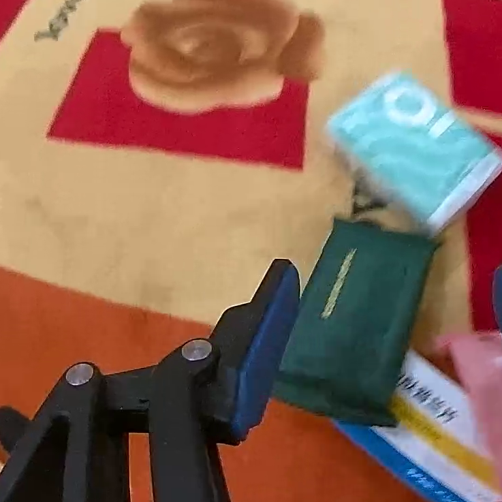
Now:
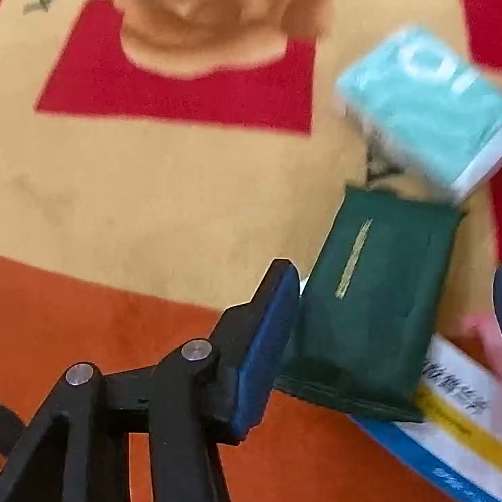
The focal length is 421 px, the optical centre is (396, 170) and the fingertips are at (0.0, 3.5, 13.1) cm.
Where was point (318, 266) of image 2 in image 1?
[307, 291]
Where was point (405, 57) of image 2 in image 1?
[389, 102]
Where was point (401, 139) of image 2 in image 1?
[385, 178]
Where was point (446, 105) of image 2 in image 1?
[424, 147]
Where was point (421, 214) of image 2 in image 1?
[401, 245]
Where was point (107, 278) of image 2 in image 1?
[113, 294]
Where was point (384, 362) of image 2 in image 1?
[364, 375]
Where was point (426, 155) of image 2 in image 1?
[407, 192]
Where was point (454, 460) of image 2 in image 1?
[425, 463]
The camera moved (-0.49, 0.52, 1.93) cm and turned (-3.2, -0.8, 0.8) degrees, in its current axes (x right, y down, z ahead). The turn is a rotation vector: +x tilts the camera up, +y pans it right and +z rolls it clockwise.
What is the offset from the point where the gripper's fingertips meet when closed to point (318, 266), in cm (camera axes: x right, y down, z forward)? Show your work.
Match in image 1: (307, 291)
Lens distortion: small
Corrected for the turn = (307, 291) rotated by (3.2, 0.8, -0.8) degrees = (316, 267)
Shift in x = 316 - 318 = -2 px, too small to triangulate
Estimated depth ≈ 14.1 cm
Right of the camera = (x - centre x) × depth / focal length = (318 - 396) × 14.1 / 421 = -2.6 cm
Down from the camera = (y - centre y) × depth / focal length = (266 - 170) × 14.1 / 421 = 3.2 cm
Offset = (right, down, depth) - fingertips = (-2.6, 3.2, 14.1) - (0.0, 3.5, 13.1) = (-2.6, -0.3, 1.0) cm
Between the fingers? maybe
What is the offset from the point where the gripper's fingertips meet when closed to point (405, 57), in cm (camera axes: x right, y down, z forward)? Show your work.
Match in image 1: (389, 102)
Lens distortion: too large to triangulate
Estimated depth ≈ 18.1 cm
Right of the camera = (x - centre x) × depth / focal length = (405 - 396) × 18.1 / 421 = 0.4 cm
Down from the camera = (y - centre y) × depth / focal length = (57 - 170) × 18.1 / 421 = -4.9 cm
Offset = (right, down, depth) - fingertips = (0.4, -4.9, 18.1) - (0.0, 3.5, 13.1) = (0.4, -8.4, 5.0) cm
Between the fingers? no
